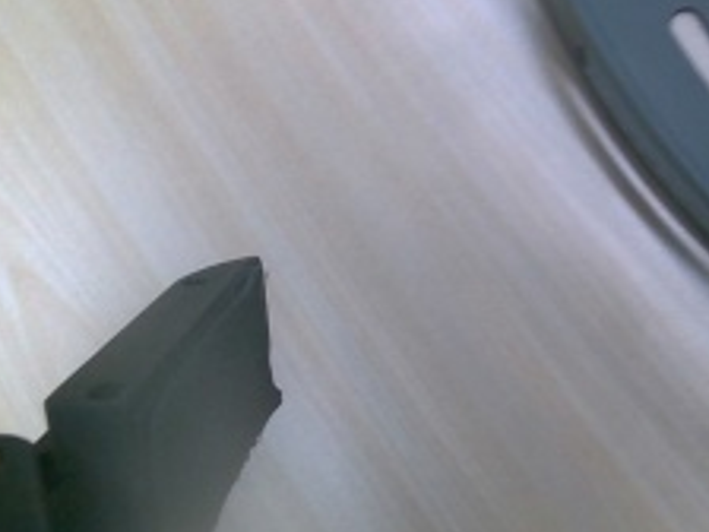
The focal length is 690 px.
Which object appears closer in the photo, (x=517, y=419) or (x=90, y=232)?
(x=517, y=419)

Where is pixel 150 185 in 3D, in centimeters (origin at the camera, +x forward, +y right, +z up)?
(21.4, -5.9, 2.4)

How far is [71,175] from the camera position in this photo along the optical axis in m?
0.221

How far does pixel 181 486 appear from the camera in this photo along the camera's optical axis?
0.076m

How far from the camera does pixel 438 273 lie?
19.2cm

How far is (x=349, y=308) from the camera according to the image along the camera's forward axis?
20.0 cm

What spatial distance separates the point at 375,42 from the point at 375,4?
0.034 feet

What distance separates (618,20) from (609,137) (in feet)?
0.102

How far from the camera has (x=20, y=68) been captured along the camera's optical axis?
22.3 centimetres

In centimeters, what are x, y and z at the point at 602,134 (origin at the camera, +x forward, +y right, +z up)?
(17.7, 6.7, 3.5)

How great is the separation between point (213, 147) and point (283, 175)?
2.3cm

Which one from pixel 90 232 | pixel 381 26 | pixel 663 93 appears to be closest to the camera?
pixel 663 93

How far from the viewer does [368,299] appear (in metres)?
0.199

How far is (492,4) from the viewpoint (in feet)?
0.600

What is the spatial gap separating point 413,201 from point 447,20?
0.051 metres

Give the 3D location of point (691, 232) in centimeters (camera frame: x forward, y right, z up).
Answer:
(17.2, 9.0, 0.9)

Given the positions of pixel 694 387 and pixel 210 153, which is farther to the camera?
pixel 210 153

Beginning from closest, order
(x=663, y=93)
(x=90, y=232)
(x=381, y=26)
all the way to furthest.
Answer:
(x=663, y=93) < (x=381, y=26) < (x=90, y=232)

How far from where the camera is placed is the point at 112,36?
0.214 m

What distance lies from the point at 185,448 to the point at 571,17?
0.151 meters

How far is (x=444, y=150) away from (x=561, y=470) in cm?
9.5

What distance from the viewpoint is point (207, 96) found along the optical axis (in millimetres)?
208
